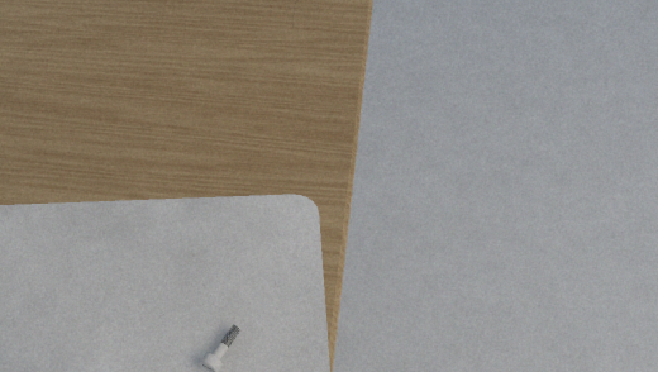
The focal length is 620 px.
### distance from camera to the spot at pixel (408,20) (centimetres)? No need to be exact. Leave out the unit.
197

### What is the Euclidean distance between the spot at pixel (280,273) and the bolt seen at (215,357) (centimetres)? No need to be exact. Leave out the unit.
5

### is the spot at pixel (381,160) more distant from the lens than the bolt seen at (215,357)
yes

### closest to cam between the spot at pixel (510,151) and the spot at pixel (468,52)?
spot at pixel (510,151)

